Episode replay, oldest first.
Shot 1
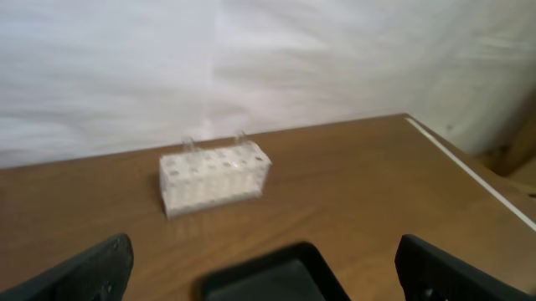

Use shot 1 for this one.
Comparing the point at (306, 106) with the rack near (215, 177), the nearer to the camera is the rack near (215, 177).
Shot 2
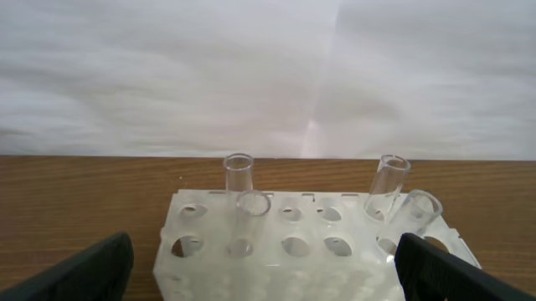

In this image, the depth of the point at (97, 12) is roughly 24.1 centimeters.
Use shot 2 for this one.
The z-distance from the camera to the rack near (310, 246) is 16.7 centimeters.
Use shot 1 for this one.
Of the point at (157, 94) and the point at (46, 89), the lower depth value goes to the point at (46, 89).
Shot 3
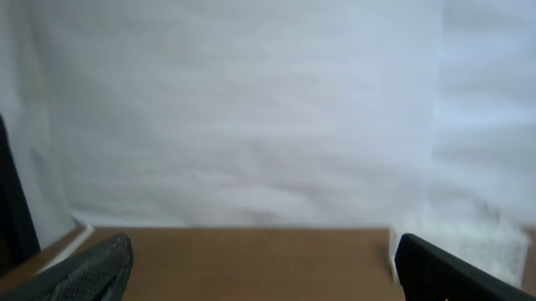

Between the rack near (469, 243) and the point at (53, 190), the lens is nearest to the rack near (469, 243).
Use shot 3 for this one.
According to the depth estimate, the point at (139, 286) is 48.8 centimeters from the camera.
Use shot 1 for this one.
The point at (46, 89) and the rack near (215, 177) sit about 29.8 centimeters from each other.
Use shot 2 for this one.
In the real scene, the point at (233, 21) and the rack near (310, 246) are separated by 21.0 centimeters, point to point.
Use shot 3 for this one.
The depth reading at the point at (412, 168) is 57.7 centimeters.
